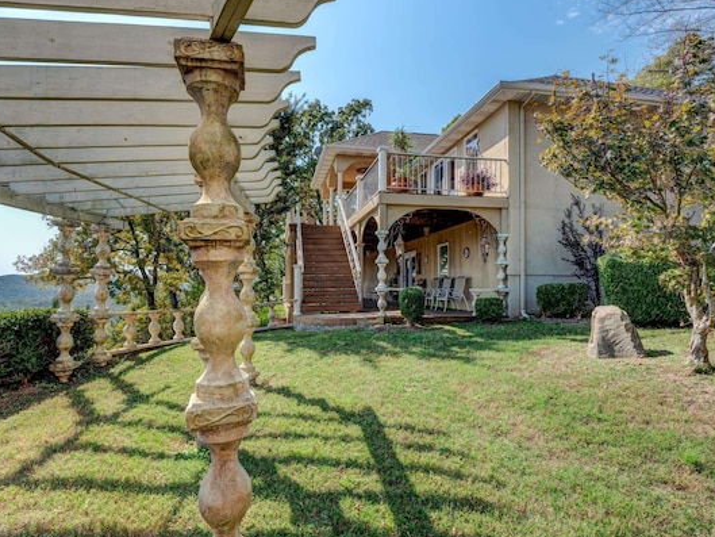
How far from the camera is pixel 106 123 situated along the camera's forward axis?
293 cm

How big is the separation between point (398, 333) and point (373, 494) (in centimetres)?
588

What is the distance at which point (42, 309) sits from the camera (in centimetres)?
627

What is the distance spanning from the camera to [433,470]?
303cm

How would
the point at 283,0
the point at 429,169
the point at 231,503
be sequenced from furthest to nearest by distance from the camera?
the point at 429,169, the point at 283,0, the point at 231,503

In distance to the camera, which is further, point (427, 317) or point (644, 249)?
point (427, 317)

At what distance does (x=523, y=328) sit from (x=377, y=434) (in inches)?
241

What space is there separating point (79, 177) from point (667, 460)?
6.47m

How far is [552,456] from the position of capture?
3.33 m

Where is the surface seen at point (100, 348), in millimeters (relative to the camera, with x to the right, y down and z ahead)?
(-4549, 1409, 6494)

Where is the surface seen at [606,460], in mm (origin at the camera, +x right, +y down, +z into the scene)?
(2064, 1599, 3264)

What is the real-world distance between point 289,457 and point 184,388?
2503mm

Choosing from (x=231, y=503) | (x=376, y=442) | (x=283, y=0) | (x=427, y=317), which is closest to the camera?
(x=231, y=503)

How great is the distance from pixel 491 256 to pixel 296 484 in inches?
385

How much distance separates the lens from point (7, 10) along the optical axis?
2119 millimetres

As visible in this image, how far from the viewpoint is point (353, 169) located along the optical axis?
1829cm

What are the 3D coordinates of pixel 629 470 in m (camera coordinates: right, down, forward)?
(2.16, 1.60, 3.13)

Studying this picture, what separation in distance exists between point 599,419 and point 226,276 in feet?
13.5

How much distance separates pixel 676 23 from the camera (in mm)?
5570

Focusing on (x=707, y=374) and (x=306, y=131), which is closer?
(x=707, y=374)

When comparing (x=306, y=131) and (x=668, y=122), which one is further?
(x=306, y=131)

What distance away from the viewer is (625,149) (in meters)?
5.39

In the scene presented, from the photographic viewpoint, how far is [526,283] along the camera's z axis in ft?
35.1
